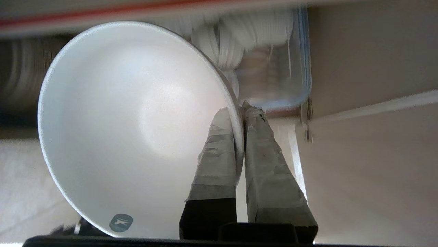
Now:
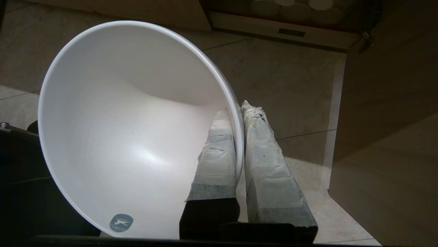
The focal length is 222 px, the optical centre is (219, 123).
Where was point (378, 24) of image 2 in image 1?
[312, 122]
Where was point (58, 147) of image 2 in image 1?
moved
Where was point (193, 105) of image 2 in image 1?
moved
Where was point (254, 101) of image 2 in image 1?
hidden
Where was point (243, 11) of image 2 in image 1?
hidden
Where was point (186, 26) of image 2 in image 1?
hidden
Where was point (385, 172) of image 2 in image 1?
out of view
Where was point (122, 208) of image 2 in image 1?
moved
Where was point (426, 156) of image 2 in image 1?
out of view
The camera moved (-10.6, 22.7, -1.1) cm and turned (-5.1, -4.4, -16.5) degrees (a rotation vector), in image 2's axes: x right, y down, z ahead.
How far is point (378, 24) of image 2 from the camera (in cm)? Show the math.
Match in image 1: (312, 122)
Lens distortion: small
Corrected for the turn = (312, 122) rotated by (5.1, 4.4, 16.5) degrees = (332, 132)
Parallax in y = 132 - 24 = 108 px
Pixels from centre = 132 - 123 = 9 px
Depth = (focal length · move down - pixels from centre · move ahead) / parallax = (222 · 22.7 - 9 · (-1.1)) / 108 = (5039.4 - (-9.9)) / 108 = 5049.3 / 108 = 46.8 cm
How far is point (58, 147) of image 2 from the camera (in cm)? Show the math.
Match in image 1: it moved, so can't triangulate
Estimated depth ≈ 12.8 cm
